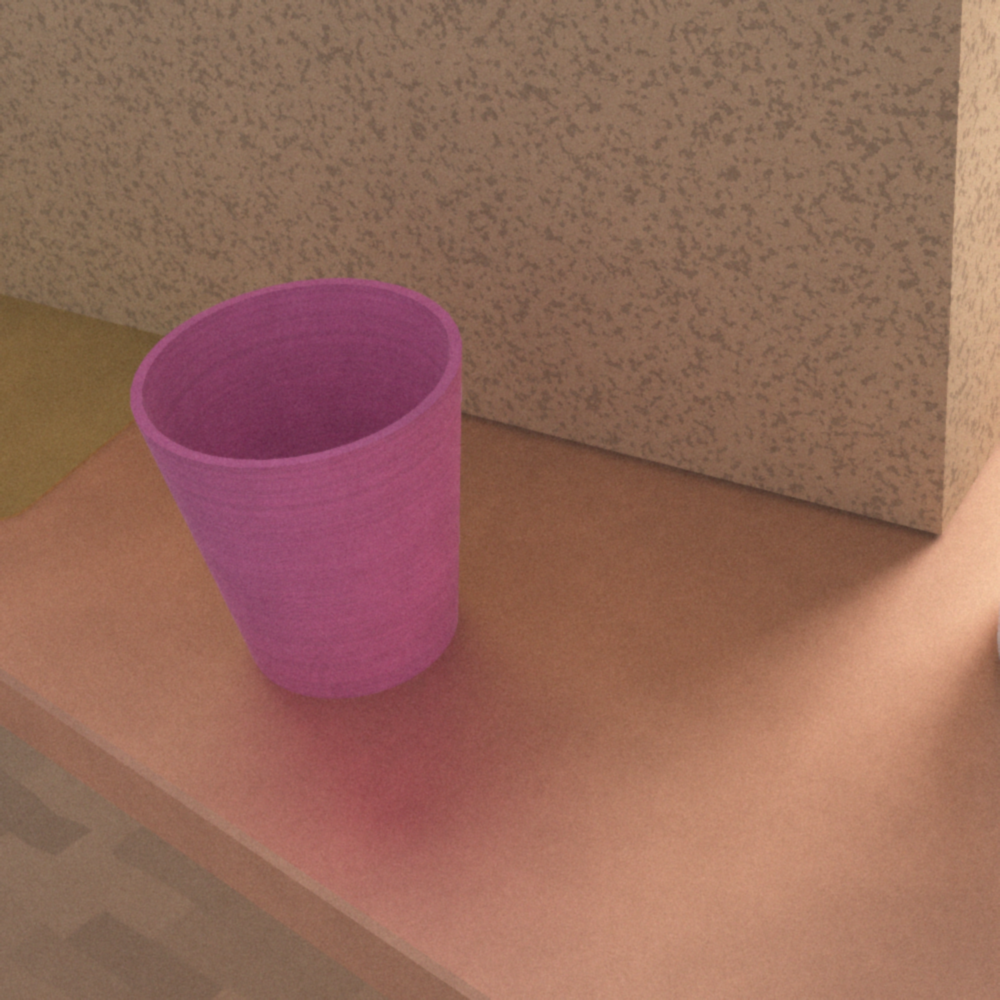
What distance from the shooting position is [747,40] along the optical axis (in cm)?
44.9

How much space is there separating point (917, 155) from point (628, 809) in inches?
6.86

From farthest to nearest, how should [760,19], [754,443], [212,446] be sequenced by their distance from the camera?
[754,443]
[212,446]
[760,19]

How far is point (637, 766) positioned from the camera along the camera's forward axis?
0.455 meters

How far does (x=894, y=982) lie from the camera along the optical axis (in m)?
0.395

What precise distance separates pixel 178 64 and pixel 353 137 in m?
0.065

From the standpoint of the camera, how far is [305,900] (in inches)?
17.47

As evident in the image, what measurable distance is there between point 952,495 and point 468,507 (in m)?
0.141

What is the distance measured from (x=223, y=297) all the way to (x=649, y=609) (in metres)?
0.202

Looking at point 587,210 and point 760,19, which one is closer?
point 760,19

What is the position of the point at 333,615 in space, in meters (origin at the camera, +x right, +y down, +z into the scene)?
(-0.042, 0.029, 0.462)

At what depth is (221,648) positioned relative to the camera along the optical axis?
0.509m

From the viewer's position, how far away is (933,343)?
0.473 meters

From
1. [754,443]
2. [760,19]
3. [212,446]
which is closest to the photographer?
[760,19]

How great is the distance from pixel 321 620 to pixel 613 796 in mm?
86

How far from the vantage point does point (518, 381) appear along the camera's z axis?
0.563 metres

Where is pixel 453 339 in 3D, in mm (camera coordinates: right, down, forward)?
(-12, -40, 458)

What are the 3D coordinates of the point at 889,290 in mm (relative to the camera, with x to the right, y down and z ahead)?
(101, -54, 470)

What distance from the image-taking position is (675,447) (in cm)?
54.4

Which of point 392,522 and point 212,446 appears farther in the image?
point 212,446

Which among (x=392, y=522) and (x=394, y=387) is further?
(x=394, y=387)

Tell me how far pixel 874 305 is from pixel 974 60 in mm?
71

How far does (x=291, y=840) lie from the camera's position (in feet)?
1.473
